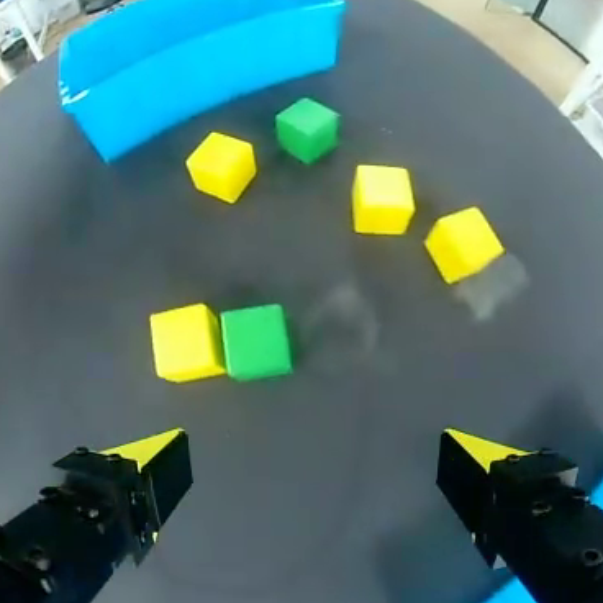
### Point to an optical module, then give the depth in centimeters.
I can't answer that: there isn't an optical module in the photo.

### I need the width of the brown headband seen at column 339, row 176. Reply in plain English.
I can't spot any brown headband.

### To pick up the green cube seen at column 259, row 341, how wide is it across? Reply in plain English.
Width-wise, the green cube seen at column 259, row 341 comes in at 3.0 centimetres.

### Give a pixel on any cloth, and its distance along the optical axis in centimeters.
I can't tell, because I don't see any cloth.

